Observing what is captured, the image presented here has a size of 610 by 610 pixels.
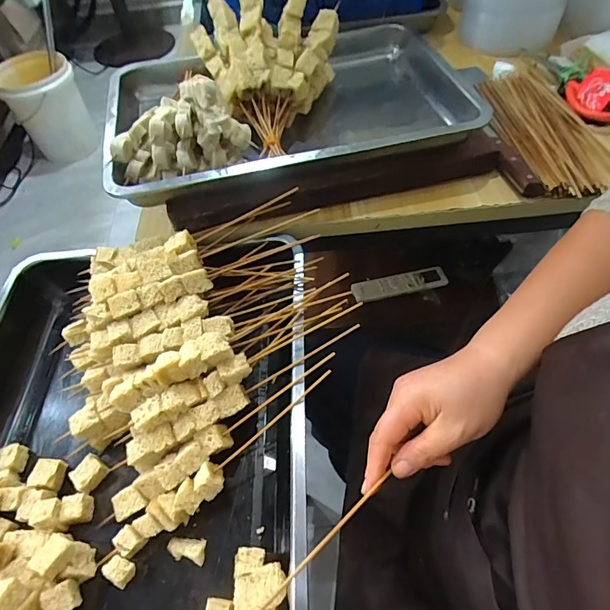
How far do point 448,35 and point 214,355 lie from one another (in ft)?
2.71

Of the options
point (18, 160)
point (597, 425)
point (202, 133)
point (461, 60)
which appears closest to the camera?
point (597, 425)

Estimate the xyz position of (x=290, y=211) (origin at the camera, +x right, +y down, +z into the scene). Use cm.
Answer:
(-1.9, -12.4, 56.8)

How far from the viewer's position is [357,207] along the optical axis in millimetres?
571

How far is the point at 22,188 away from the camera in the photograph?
1755 millimetres

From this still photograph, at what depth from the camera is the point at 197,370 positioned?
1.365ft

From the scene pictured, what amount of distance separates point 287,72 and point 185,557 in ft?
1.89

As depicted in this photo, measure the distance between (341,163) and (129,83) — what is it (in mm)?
390

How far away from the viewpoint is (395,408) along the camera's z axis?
33.7 centimetres

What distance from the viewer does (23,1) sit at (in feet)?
5.88

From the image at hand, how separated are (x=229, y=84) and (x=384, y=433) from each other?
49.0 cm

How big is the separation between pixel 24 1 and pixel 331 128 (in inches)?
74.57

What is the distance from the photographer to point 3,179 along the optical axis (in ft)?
6.16

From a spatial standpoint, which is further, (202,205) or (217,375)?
(202,205)

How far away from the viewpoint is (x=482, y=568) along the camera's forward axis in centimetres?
31.9

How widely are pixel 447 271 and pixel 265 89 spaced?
1.684 ft

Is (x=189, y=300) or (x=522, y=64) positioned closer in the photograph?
(x=189, y=300)

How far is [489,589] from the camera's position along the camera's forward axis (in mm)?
313

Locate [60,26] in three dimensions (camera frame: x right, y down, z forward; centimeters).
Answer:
(-125.0, -141.9, 225.0)

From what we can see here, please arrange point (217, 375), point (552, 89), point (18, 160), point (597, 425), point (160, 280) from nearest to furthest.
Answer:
point (597, 425), point (217, 375), point (160, 280), point (552, 89), point (18, 160)

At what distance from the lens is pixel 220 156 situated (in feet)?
1.79

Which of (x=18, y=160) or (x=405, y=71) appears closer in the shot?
(x=405, y=71)

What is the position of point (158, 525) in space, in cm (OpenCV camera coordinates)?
(-13.9, 20.9, 38.7)
